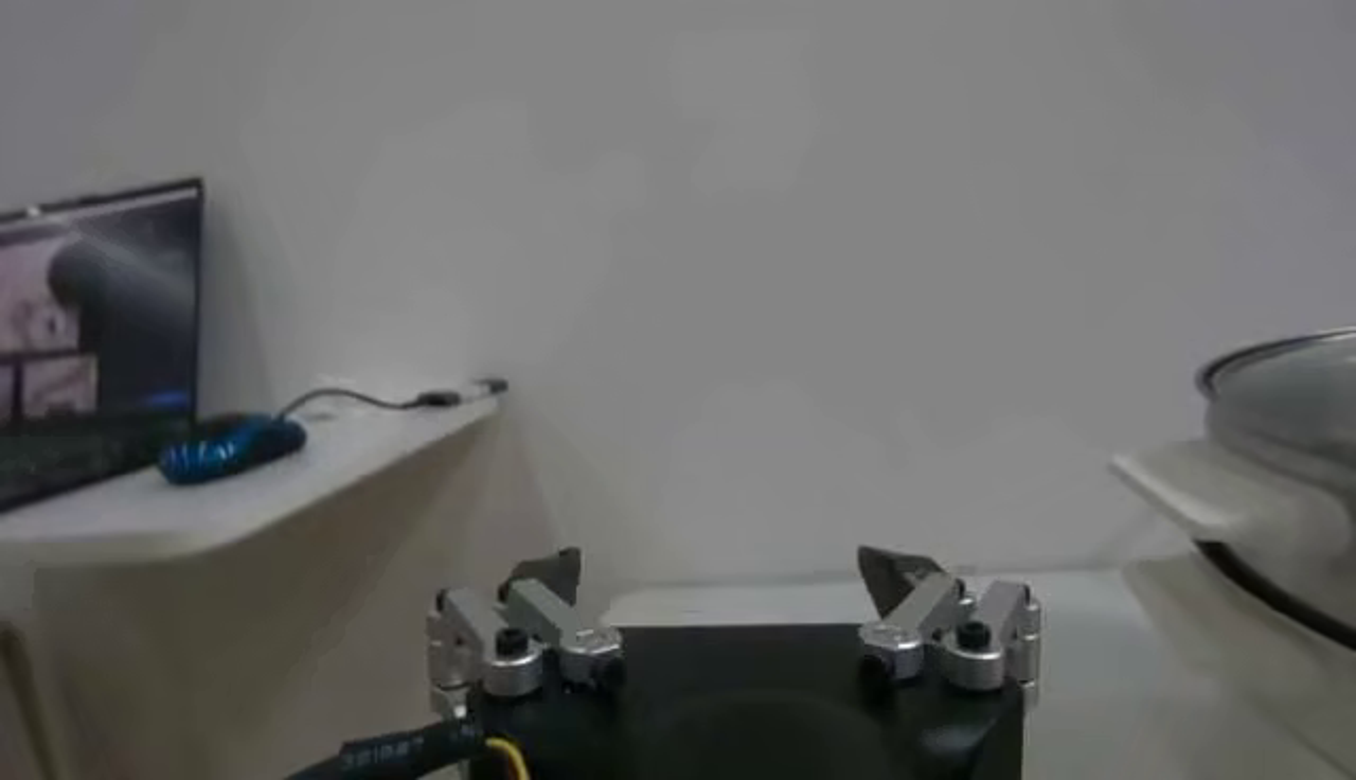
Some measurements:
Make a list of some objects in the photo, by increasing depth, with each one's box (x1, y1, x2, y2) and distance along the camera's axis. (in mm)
- white electric cooking pot: [1112, 329, 1356, 649]; 242 mm
- blue computer mouse: [157, 415, 307, 485]; 432 mm
- black usb cable: [275, 377, 508, 418]; 658 mm
- black laptop: [0, 180, 203, 509]; 702 mm

